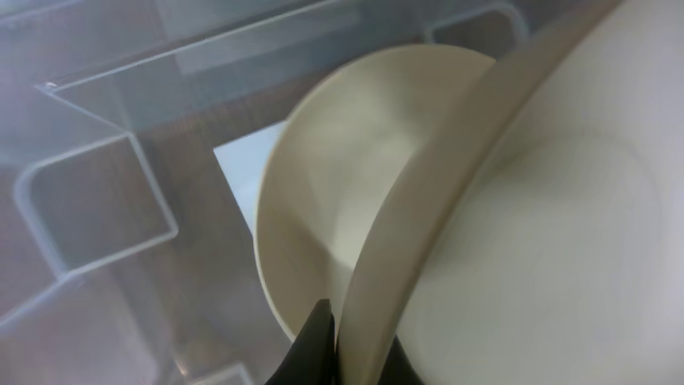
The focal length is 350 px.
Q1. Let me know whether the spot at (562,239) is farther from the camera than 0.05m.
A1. Yes

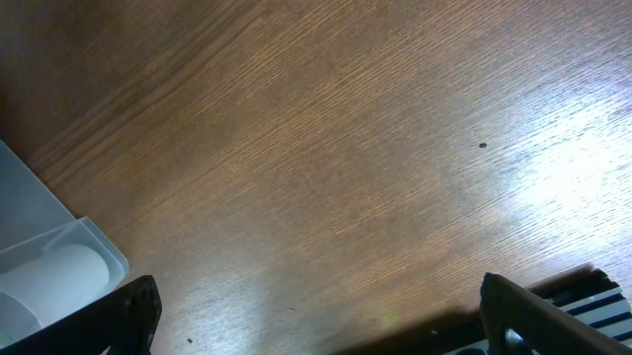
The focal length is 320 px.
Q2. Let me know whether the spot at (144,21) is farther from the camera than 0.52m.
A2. No

